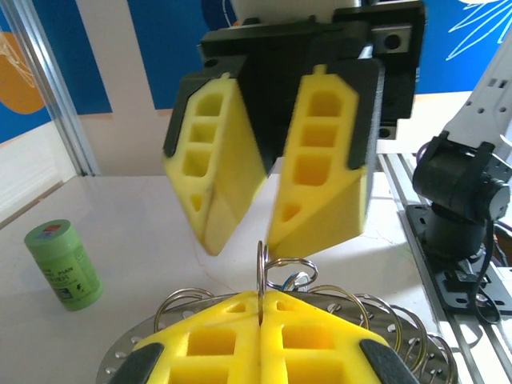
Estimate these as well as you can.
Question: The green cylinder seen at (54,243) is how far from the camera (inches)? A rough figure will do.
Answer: Roughly 14 inches

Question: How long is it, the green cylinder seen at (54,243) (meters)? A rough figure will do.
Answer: Roughly 0.11 meters

